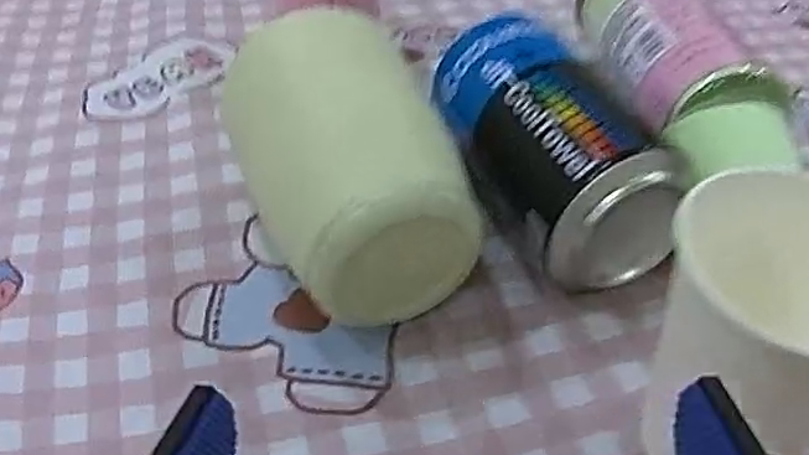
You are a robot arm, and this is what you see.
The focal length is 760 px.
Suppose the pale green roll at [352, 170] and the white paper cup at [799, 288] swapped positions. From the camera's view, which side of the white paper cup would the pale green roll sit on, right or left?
Right.

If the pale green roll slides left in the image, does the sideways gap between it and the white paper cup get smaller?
No.

